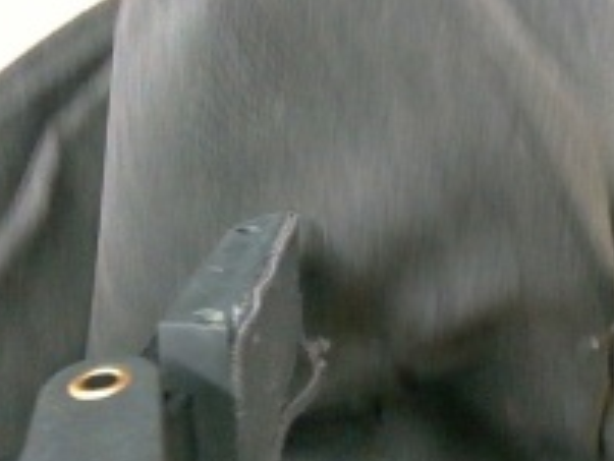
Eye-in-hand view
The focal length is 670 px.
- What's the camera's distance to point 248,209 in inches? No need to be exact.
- around 6 inches
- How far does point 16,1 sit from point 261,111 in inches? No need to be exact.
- around 8 inches
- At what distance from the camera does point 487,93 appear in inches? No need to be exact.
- around 5 inches
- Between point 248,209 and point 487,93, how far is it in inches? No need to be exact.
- around 2 inches
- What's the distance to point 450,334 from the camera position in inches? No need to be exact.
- around 6 inches
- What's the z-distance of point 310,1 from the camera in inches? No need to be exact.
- around 5 inches
